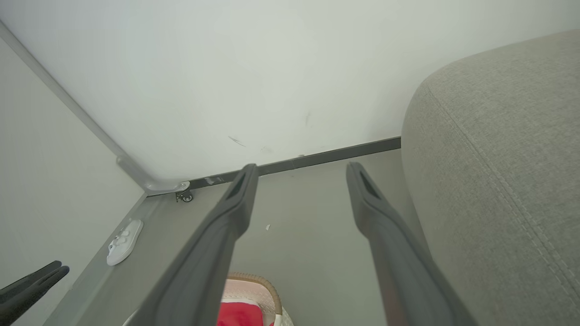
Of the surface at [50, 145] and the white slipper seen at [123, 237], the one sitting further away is the white slipper seen at [123, 237].
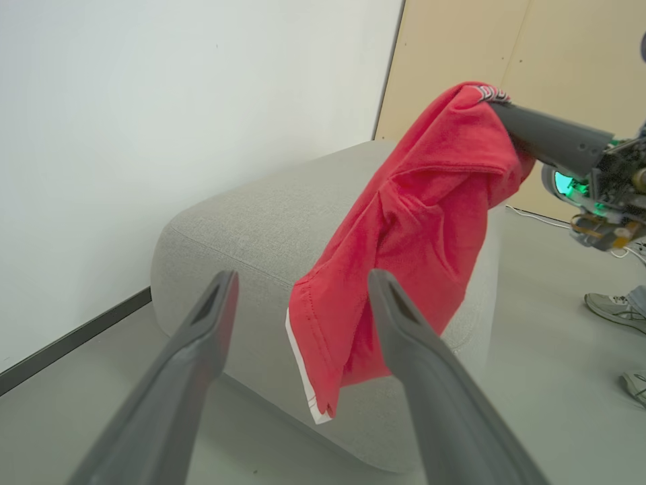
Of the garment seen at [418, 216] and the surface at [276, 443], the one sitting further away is the surface at [276, 443].
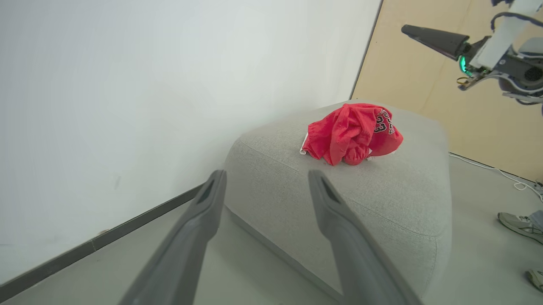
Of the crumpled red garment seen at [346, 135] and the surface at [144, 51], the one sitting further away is the surface at [144, 51].
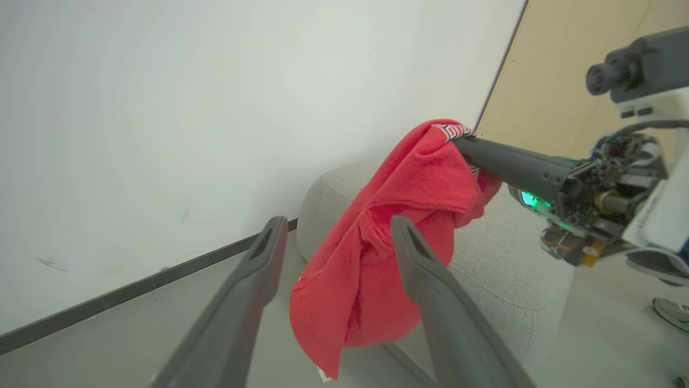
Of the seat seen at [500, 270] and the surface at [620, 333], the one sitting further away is the surface at [620, 333].
